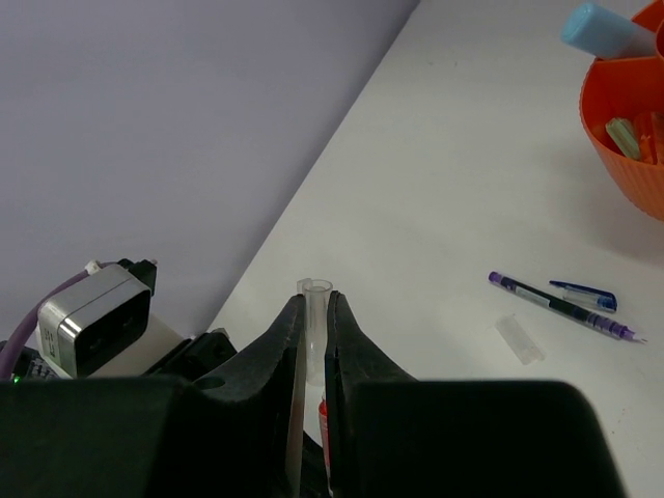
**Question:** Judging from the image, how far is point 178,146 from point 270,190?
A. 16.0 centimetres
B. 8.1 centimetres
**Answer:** A

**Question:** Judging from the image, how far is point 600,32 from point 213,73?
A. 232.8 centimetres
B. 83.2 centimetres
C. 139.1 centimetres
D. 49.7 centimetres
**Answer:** D

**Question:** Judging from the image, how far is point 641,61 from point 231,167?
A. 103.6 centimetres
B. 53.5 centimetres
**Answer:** B

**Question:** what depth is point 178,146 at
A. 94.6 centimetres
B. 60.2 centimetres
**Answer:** B

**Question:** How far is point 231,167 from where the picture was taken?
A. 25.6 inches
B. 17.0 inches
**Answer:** A

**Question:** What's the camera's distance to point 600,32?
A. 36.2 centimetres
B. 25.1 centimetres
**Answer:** B

